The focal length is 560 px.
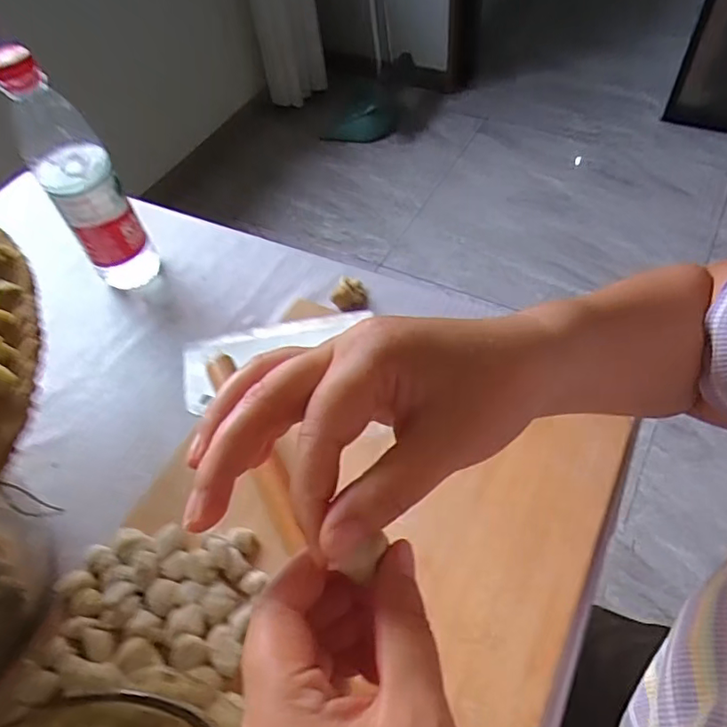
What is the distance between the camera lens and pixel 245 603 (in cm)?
36.9

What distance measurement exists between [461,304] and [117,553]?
1305mm

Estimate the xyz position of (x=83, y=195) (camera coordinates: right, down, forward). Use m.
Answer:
(-0.251, -0.151, 0.499)

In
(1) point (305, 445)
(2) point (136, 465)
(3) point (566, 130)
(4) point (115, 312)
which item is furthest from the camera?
(3) point (566, 130)

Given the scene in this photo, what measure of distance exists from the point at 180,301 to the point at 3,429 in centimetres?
29.3

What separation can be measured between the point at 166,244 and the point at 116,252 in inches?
3.33

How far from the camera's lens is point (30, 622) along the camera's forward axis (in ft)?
1.283

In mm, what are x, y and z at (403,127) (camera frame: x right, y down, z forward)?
(170, -993, 2343)

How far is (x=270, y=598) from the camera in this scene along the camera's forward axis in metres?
0.178

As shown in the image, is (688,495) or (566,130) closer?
(688,495)

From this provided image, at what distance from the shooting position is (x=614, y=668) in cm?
49.4

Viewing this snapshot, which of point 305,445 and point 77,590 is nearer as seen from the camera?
point 305,445

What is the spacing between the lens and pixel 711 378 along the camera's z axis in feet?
1.029

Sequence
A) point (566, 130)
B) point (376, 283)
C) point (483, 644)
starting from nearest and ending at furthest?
1. point (483, 644)
2. point (376, 283)
3. point (566, 130)

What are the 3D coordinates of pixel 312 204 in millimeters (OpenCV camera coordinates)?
(-173, -538, 1889)

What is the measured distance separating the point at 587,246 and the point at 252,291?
4.637 ft

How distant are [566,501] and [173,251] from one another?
0.478m

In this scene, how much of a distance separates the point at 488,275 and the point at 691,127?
113.3 centimetres

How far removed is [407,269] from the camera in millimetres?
1627

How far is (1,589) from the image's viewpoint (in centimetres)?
36.9

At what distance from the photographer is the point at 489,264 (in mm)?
1638

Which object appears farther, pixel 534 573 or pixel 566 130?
pixel 566 130

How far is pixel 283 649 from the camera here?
165 mm
